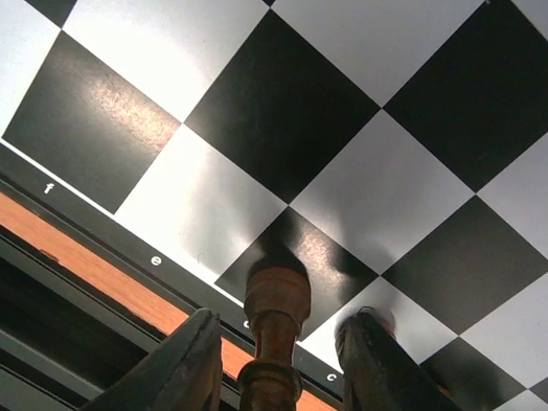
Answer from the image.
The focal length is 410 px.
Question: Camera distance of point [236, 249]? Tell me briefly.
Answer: Roughly 10.7 cm.

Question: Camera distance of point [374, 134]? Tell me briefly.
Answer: Roughly 9.1 cm.

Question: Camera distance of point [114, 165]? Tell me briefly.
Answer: Roughly 9.9 cm.

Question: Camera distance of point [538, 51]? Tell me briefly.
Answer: Roughly 8.1 cm.

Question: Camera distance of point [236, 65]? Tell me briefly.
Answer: Roughly 8.7 cm.

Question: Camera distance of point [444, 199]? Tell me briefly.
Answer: Roughly 9.7 cm.

